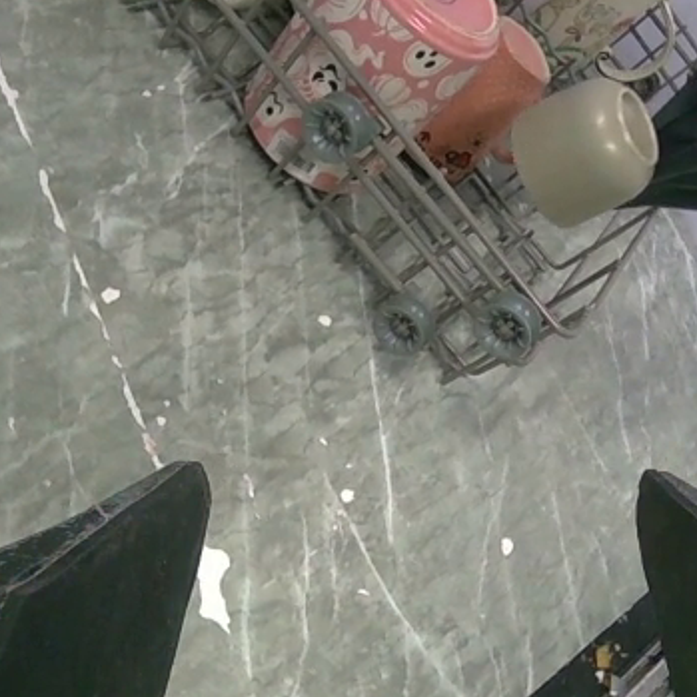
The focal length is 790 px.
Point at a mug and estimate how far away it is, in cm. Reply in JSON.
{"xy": [586, 146], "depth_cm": 36.8}
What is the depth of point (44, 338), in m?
0.31
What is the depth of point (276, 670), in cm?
32.5
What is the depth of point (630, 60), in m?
0.72
